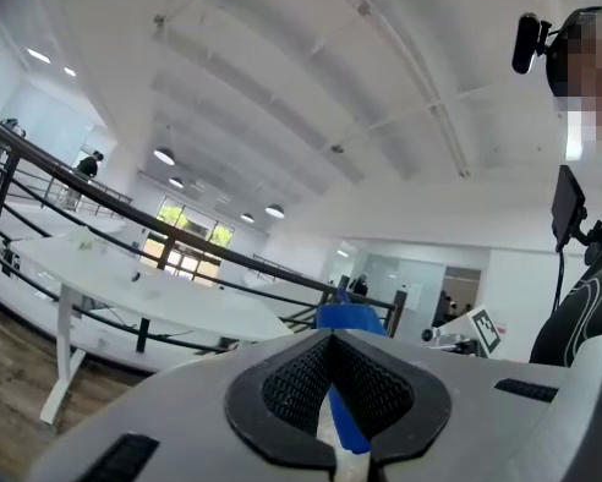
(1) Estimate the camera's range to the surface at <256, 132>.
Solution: Estimated at 4.1 m.
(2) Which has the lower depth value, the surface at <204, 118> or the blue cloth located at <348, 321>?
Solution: The blue cloth located at <348, 321> is in front.
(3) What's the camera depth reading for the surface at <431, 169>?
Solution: 3.0 m or so.
